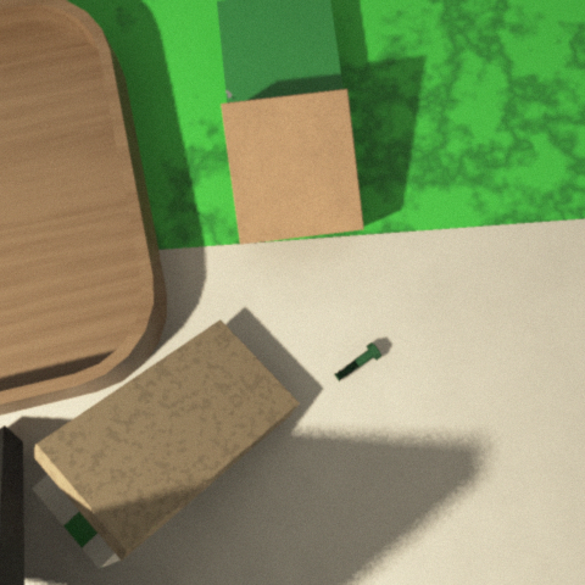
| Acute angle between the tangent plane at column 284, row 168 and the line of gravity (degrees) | 70° |
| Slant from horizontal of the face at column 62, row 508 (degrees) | 0° |
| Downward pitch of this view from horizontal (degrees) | 76° |
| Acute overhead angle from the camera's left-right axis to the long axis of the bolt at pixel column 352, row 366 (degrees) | 35° |
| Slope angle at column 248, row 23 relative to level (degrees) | 0° |
